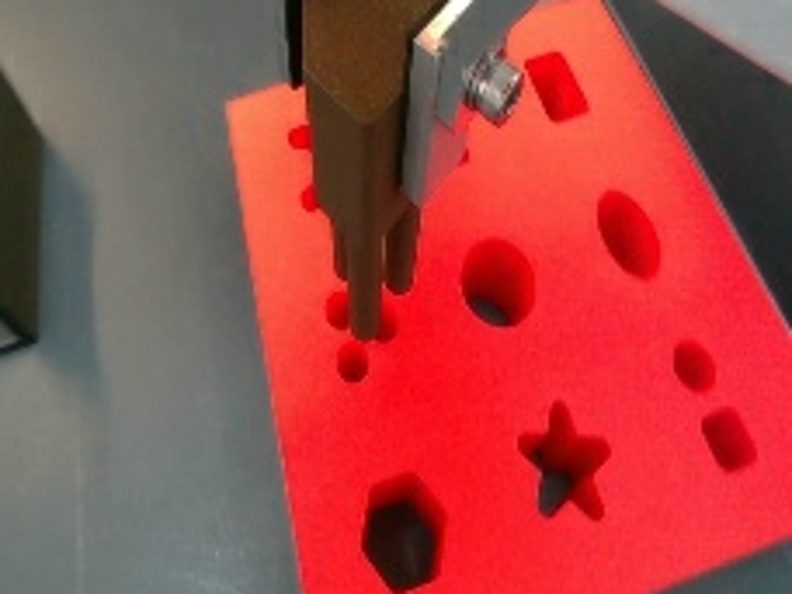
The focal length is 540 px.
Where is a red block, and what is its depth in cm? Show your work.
Location: (585, 314)
Edges: (267, 373), (764, 291)
Size in pixels = √((764 − 267)² + (373 − 291)²) = 504 px
True size ≈ 23.0 cm
Distance = focal length × true size / size in pixels = 540 × 23.0 / 504 = 24.6 cm
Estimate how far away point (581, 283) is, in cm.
25.3
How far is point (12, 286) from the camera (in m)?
0.293
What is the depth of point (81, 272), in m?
0.326
